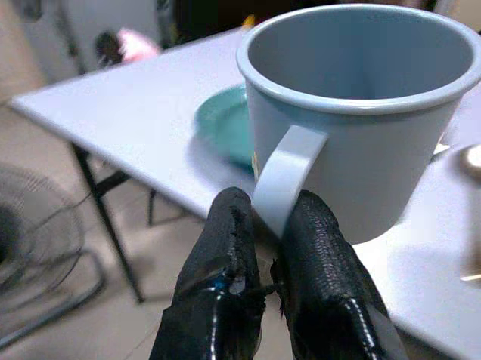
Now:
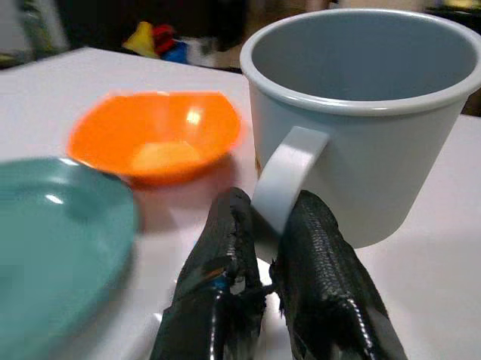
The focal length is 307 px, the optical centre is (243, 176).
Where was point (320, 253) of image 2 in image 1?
on the gripper
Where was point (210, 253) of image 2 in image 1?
on the gripper
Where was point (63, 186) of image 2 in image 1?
hidden
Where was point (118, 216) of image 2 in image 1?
hidden
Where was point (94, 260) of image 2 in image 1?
hidden
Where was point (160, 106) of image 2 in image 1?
hidden
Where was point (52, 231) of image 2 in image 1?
hidden
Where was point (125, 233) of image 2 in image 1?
hidden
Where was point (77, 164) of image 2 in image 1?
hidden
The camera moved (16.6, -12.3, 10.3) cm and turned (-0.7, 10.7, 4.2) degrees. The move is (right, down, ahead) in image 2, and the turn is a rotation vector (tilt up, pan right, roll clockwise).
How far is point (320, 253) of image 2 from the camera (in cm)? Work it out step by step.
In image 1: it moves with the camera, so can't triangulate
Estimated depth: about 6.3 cm
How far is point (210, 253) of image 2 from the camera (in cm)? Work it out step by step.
In image 1: it moves with the camera, so can't triangulate
Estimated depth: about 6.4 cm
